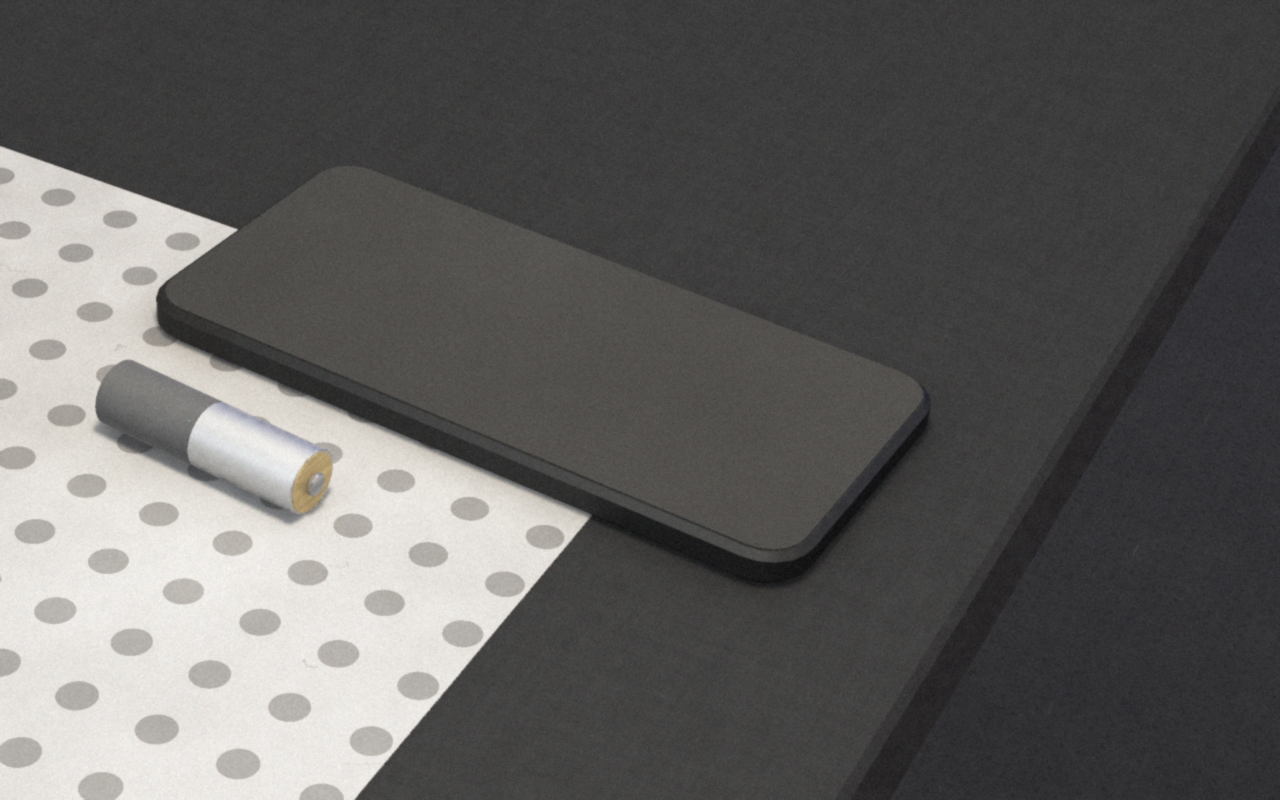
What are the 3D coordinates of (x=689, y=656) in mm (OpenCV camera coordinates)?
(9, 49, 495)

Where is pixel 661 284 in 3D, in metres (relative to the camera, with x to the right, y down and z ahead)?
(0.005, -0.026, 0.583)

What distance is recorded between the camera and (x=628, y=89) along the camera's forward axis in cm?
67.2

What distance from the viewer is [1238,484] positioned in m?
2.074

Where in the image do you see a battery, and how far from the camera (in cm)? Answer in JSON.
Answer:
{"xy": [214, 436], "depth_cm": 51.7}

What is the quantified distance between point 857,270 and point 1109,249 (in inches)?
2.57

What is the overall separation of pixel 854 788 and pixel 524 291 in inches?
6.08

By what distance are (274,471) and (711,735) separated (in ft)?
0.337

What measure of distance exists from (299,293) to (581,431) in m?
0.076

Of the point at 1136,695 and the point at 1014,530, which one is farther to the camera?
the point at 1136,695

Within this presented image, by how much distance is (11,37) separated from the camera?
26.19 inches

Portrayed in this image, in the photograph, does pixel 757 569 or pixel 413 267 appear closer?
pixel 757 569

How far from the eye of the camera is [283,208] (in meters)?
0.595

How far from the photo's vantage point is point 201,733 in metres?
0.466

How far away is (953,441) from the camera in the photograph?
0.560m

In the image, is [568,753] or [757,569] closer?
[568,753]

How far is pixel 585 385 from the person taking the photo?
54.9 cm

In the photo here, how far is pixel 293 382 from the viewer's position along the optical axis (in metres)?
0.549
